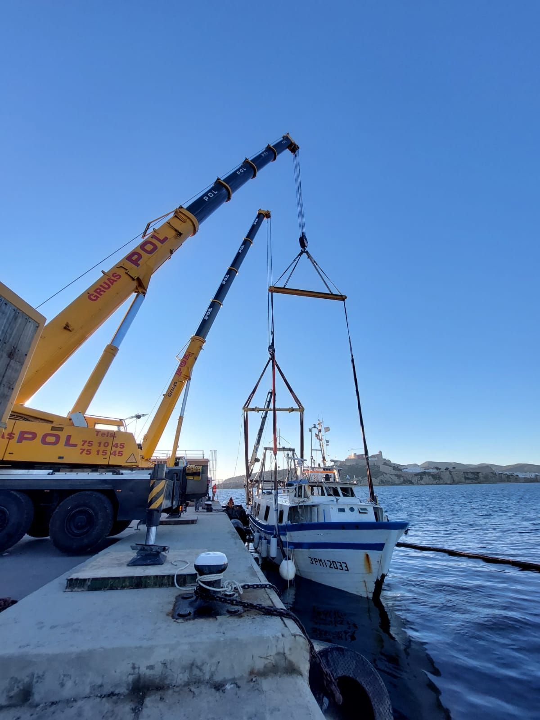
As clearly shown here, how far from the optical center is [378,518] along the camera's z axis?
12719 mm

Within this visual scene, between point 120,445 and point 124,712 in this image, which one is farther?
point 120,445

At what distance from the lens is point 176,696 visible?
2.32 m

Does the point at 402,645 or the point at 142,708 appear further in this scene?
the point at 402,645

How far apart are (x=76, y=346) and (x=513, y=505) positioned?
63.2 meters

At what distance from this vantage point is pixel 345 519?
12.3 meters

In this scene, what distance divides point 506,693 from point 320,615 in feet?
16.0

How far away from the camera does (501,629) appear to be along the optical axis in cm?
892

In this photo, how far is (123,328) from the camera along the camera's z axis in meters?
11.2

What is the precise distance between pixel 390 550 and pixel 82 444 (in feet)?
33.0

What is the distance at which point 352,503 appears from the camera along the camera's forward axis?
42.4ft

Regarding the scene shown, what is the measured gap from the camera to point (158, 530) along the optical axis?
8961 millimetres

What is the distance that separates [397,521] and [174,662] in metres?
10.1

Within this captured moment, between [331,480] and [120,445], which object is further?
[331,480]

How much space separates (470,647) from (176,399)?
13.4 m

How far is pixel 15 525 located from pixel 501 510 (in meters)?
53.1

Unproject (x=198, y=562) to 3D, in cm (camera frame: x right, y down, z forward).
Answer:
(-75, 213, 348)

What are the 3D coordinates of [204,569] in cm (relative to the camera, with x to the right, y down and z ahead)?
(-69, 220, 347)

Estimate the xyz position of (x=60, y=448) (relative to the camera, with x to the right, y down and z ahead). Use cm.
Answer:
(-501, 212, 789)

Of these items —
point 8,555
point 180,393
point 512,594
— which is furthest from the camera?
point 180,393

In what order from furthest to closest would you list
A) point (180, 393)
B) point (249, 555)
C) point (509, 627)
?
point (180, 393), point (509, 627), point (249, 555)

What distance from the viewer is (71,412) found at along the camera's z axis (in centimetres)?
905

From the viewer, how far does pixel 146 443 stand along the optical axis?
1484 cm
